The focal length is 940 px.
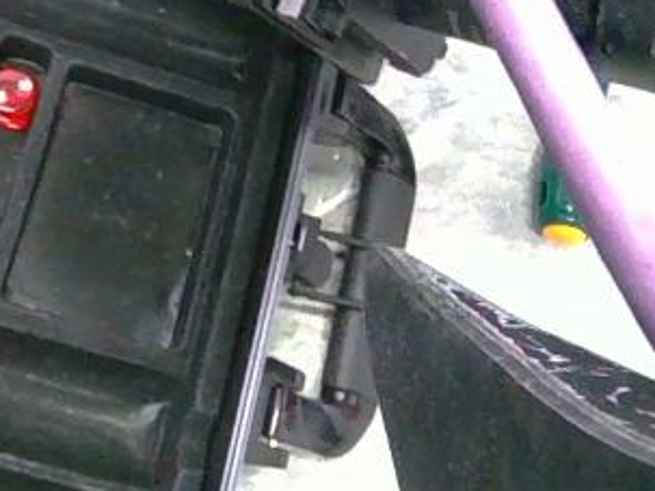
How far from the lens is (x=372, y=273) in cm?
15.1

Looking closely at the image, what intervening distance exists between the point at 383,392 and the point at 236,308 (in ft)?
0.656

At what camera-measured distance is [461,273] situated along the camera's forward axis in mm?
413

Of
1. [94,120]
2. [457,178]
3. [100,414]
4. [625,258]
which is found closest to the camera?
[625,258]

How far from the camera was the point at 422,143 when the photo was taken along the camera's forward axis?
0.417 metres

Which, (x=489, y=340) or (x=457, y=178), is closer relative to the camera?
(x=489, y=340)

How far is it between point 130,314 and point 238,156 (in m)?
0.072

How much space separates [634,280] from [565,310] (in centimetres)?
33.5

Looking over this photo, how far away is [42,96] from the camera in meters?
0.346

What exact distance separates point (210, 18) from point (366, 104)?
7.3 cm

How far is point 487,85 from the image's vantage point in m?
0.435

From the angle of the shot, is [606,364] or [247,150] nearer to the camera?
[606,364]

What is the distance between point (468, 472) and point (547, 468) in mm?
20

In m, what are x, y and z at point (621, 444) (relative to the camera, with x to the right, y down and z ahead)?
(0.022, 0.015, 0.081)

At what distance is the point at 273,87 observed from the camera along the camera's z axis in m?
0.351

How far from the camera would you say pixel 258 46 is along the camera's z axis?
0.363m

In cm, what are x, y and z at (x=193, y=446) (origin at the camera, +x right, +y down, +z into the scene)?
(-4.6, 6.7, 31.8)

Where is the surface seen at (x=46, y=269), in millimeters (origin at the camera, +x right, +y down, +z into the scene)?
(-104, 9, 337)

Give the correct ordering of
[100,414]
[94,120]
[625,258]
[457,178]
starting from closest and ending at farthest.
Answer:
[625,258] < [100,414] < [94,120] < [457,178]

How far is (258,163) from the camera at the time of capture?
349 millimetres

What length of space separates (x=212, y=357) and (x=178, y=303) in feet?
0.092

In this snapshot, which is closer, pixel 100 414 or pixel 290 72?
pixel 100 414

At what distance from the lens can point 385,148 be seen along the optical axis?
1.279ft
